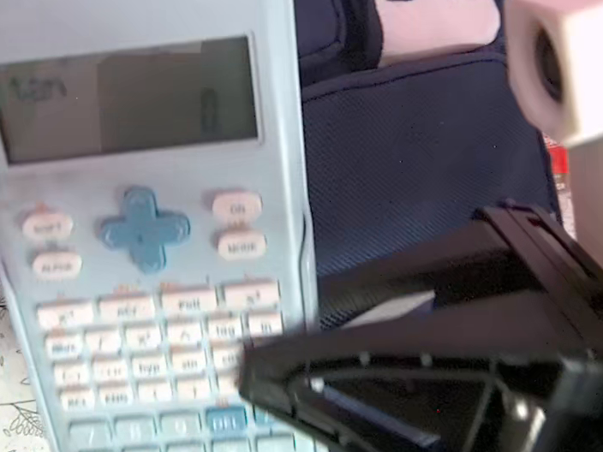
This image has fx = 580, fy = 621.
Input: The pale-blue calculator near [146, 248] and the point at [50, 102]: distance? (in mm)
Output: 39 mm.
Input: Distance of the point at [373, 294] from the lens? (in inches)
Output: 7 in.
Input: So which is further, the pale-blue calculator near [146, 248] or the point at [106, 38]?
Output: The pale-blue calculator near [146, 248].
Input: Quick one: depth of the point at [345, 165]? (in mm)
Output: 270 mm.
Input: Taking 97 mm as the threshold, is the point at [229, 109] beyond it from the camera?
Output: Yes.
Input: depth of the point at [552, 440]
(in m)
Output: 0.15 m.
